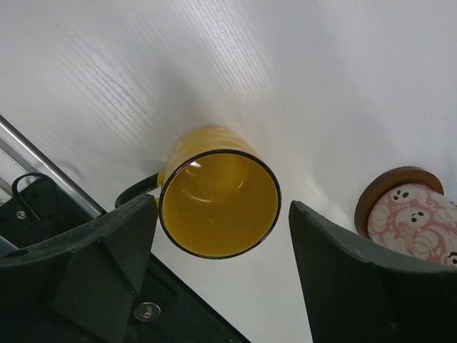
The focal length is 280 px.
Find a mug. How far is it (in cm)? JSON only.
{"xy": [218, 193], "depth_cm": 28.6}
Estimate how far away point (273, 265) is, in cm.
33.8
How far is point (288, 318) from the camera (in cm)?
38.0
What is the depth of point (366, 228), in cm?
32.6
